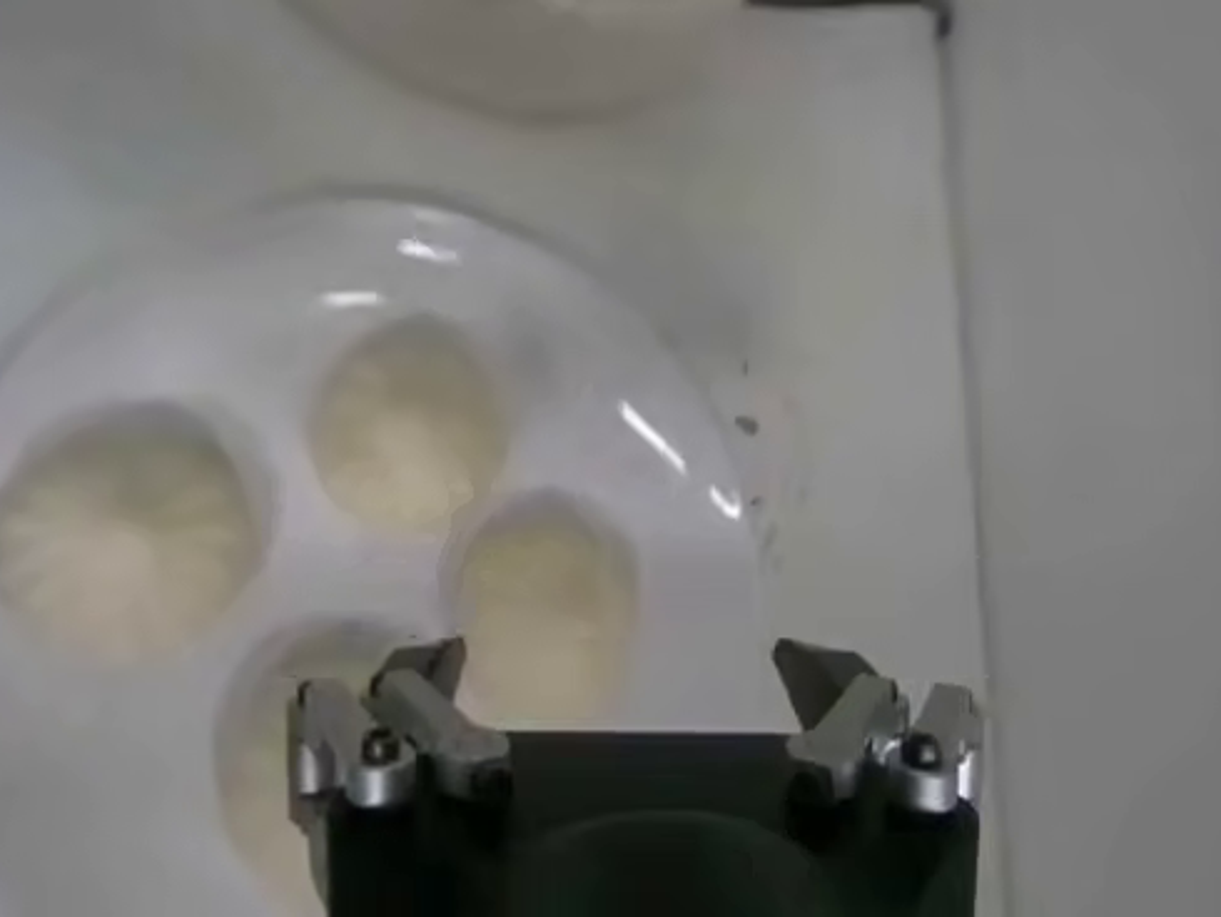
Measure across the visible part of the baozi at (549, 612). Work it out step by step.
Actual size ≈ 7.8 cm
Opposite edges: (458, 628), (635, 599)
Size in the image = √((635 − 458)² + (628 − 599)²) = 179 px
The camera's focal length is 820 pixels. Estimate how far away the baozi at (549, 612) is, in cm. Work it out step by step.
Depth = focal length × actual size / size in the image = 820 × 7.8 / 179 = 35.7 cm
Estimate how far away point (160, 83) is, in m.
0.323
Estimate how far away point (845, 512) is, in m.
0.403
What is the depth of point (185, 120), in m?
0.325
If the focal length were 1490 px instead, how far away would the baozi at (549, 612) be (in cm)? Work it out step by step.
Depth = focal length × actual size / size in the image = 1490 × 7.8 / 179 = 64.9 cm
